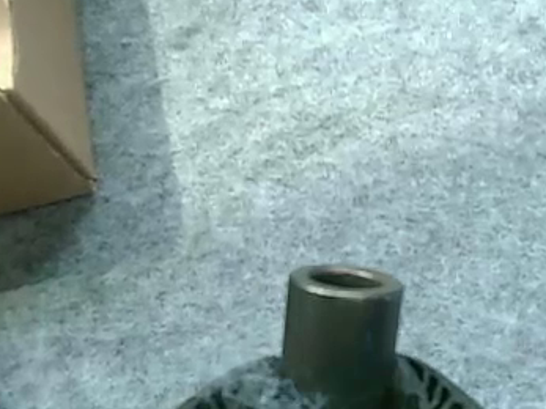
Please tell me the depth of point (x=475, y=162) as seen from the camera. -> approximately 20.2 cm
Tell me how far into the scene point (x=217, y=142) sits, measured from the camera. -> approximately 21.9 cm
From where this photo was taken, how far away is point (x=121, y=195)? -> approximately 21.7 cm
